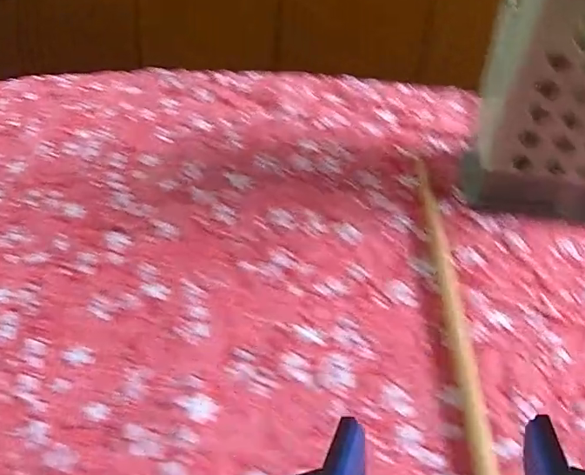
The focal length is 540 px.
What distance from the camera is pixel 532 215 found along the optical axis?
9.99 inches

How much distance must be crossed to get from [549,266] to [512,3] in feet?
0.408

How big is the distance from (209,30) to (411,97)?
109.0 centimetres

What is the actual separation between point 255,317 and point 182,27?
1259 mm

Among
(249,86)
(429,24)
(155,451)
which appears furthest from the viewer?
(429,24)

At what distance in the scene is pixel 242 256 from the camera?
231 mm

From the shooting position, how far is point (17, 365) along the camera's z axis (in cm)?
18.9

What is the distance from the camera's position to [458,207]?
0.850 feet

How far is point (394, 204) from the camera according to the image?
260mm

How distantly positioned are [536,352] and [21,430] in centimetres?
19.9

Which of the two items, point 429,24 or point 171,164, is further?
point 429,24

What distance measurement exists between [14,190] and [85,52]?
1245 mm

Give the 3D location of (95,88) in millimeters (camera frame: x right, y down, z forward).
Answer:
(-147, -107, 359)

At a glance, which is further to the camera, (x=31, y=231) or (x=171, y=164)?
(x=171, y=164)

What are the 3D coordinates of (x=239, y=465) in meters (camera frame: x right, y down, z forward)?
(-0.020, 0.071, 0.159)

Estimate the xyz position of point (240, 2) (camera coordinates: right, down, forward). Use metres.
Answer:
(-0.159, -0.579, 1.243)

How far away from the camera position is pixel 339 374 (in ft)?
0.608

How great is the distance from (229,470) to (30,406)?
8.2cm

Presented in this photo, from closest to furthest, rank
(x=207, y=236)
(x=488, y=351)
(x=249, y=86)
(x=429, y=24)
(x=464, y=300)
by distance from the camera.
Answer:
1. (x=488, y=351)
2. (x=464, y=300)
3. (x=207, y=236)
4. (x=249, y=86)
5. (x=429, y=24)

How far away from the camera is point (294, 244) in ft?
0.777

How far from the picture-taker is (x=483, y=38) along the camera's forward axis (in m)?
1.246

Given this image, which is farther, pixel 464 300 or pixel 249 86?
pixel 249 86

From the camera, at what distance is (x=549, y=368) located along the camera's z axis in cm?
18.3
